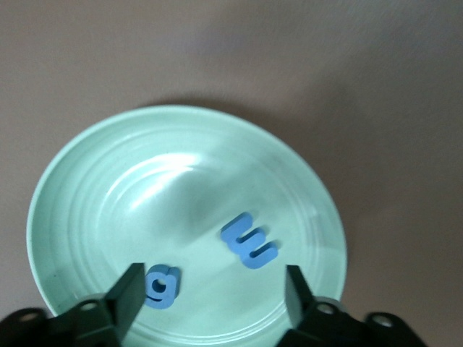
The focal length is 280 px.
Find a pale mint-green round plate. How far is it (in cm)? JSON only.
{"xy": [145, 188], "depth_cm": 18.3}
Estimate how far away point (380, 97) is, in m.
0.163
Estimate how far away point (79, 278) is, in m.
0.199
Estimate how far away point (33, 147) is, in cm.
18.6
